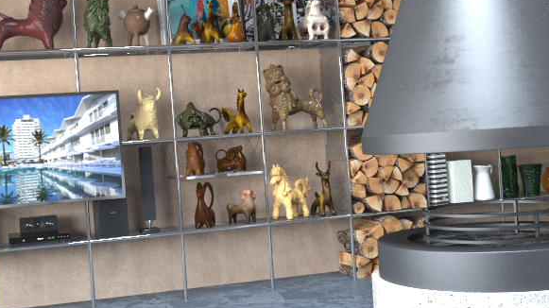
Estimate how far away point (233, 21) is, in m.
5.321
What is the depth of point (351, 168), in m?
5.540
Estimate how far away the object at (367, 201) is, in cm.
561.2
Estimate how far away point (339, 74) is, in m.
5.540
